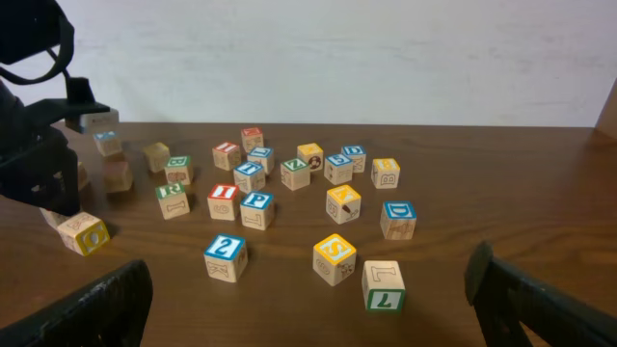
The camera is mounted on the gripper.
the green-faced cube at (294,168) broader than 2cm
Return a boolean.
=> True
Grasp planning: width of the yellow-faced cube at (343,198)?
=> 4cm
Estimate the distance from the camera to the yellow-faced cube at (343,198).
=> 35cm
